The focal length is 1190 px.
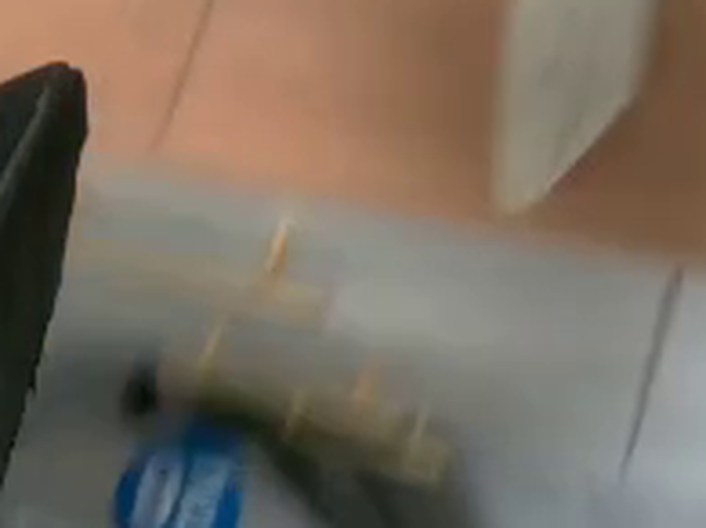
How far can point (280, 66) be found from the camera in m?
0.343

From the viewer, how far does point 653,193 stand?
0.315m

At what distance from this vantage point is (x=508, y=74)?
0.325 m

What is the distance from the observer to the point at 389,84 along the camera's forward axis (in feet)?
1.101

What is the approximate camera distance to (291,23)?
1.137ft

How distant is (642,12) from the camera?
323 millimetres

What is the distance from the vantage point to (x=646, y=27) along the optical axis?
12.84 inches

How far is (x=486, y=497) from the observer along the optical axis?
3.479 feet

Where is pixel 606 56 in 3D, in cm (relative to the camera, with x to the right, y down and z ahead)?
(7.0, -5.7, 31.9)

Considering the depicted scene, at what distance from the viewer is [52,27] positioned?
36.0 centimetres
